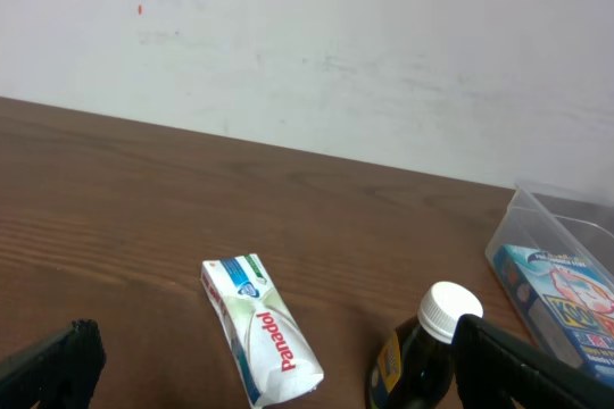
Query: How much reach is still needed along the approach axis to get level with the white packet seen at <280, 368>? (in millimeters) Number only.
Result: 100
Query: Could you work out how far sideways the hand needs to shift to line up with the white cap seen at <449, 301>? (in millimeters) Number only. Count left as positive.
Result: -101
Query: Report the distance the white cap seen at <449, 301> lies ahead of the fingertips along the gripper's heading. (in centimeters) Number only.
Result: 9.1
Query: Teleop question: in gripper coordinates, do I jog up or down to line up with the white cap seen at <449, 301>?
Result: down
